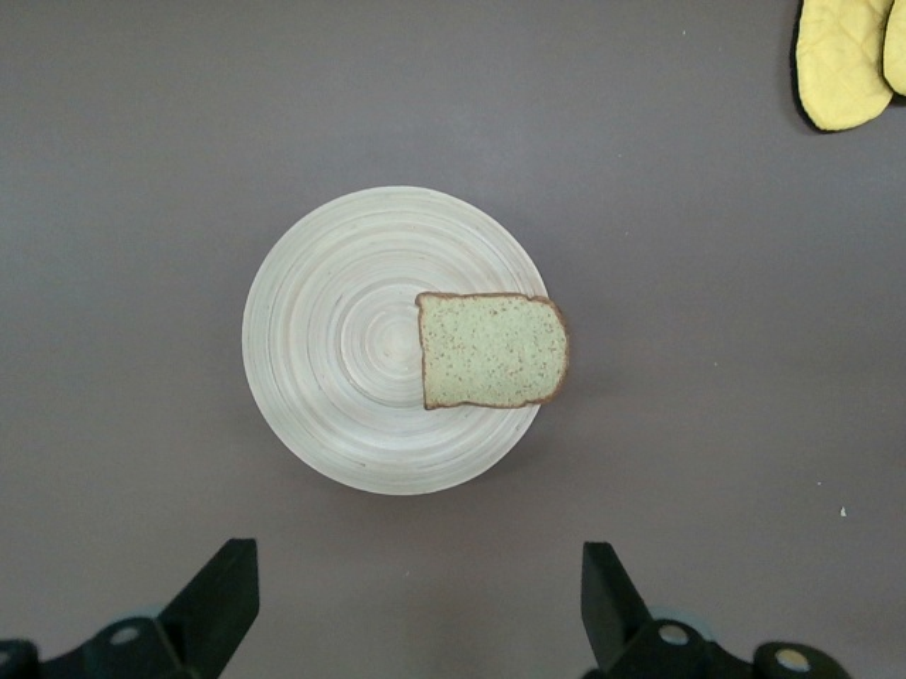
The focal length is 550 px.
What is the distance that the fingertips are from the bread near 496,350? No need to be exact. ~36 cm
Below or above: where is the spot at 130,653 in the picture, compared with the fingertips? below
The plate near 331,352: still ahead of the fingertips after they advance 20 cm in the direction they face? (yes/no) yes
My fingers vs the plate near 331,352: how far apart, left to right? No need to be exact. left by 12 cm
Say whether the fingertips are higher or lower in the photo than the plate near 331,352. lower
